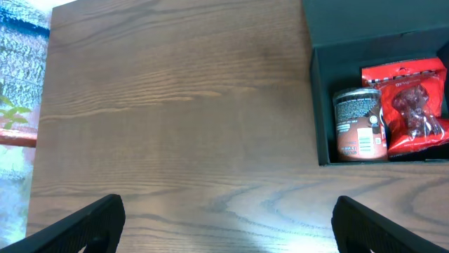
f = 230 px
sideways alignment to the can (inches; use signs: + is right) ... 7.4
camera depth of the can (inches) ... 12.5
